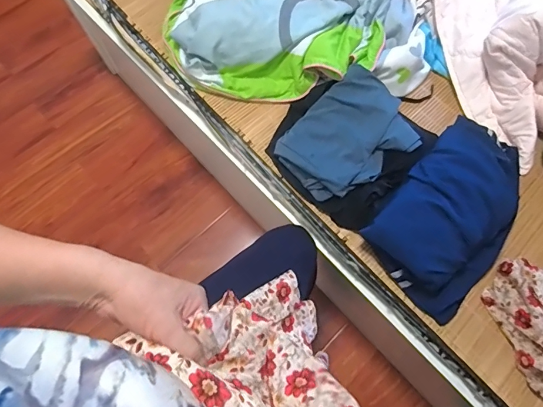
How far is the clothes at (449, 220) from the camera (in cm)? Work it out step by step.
Opposite edges: (513, 148), (400, 289)
Actual span ≈ 31.4 cm
Apparent span = √((513 - 400)² + (289 - 148)²) = 181 px
Focal length ≈ 400 px
Depth = focal length · actual span / apparent span = 400 · 31.4 / 181 = 69.4 cm
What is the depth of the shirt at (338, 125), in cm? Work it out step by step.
Opposite edges: (301, 184), (396, 97)
Actual span ≈ 24.8 cm
Apparent span = √((396 - 301)² + (184 - 97)²) = 129 px
Depth = focal length · actual span / apparent span = 400 · 24.8 / 129 = 76.9 cm
